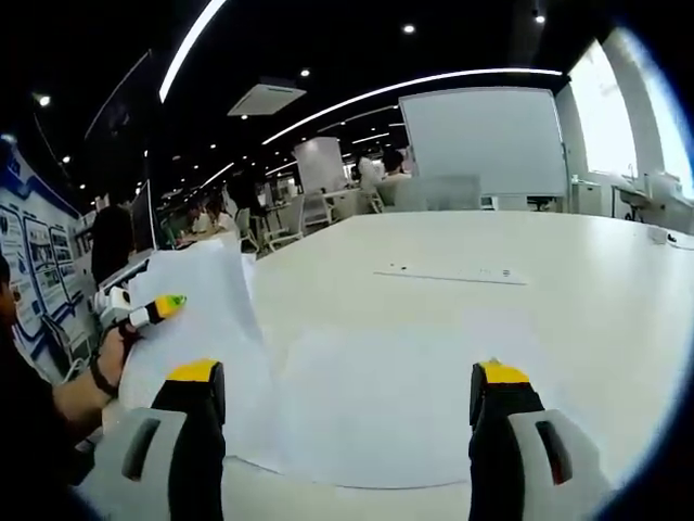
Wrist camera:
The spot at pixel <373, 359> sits 24 centimeters from the camera.
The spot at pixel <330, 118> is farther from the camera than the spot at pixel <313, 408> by 414 centimeters.
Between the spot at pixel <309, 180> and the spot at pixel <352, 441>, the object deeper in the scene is the spot at pixel <309, 180>.
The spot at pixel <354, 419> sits 17 centimeters from the camera.
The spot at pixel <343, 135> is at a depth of 474 centimeters.
